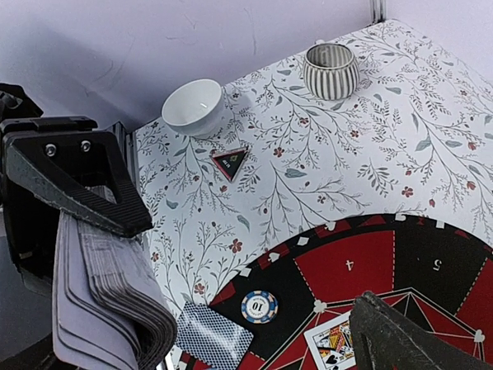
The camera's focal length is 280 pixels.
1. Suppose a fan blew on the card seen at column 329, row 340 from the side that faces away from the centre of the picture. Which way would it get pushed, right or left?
left
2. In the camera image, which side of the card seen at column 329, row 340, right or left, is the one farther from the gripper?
right
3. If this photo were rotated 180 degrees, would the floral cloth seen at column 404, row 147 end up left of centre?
yes
